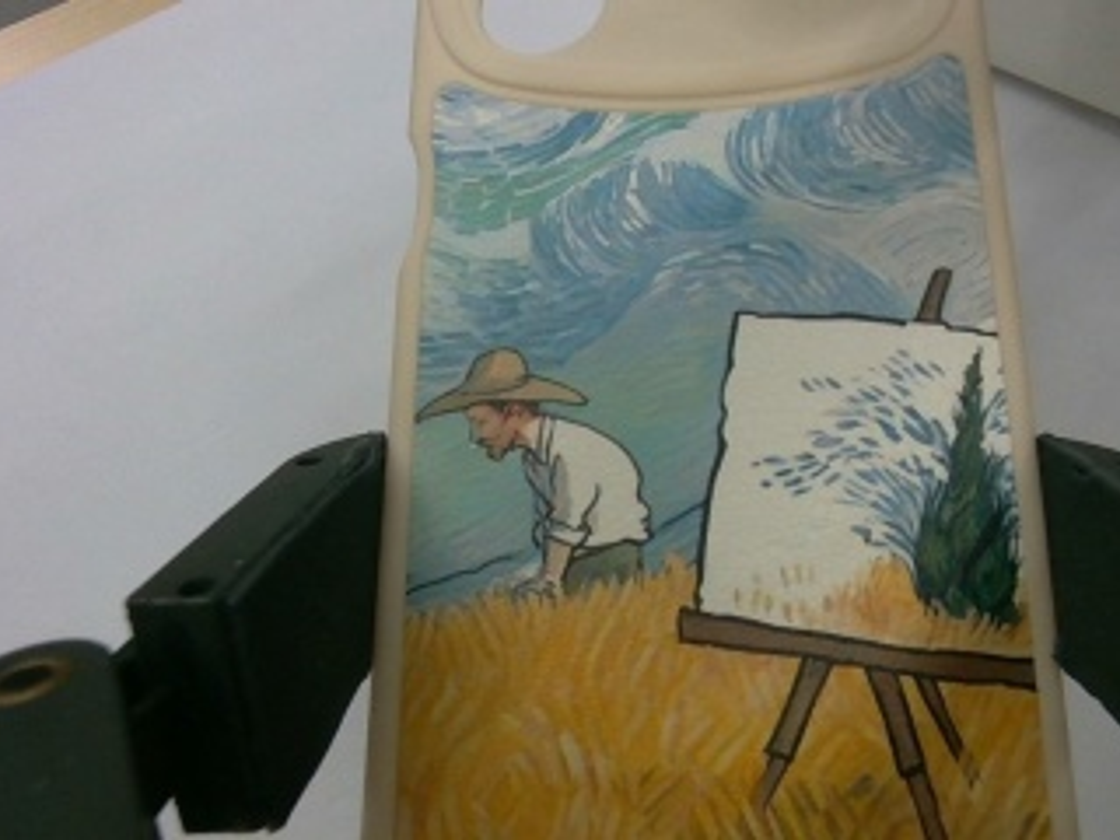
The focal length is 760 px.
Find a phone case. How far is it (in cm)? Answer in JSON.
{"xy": [712, 638], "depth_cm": 7.9}
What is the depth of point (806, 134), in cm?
9.1
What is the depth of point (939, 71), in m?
0.092
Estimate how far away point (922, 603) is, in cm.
7.9
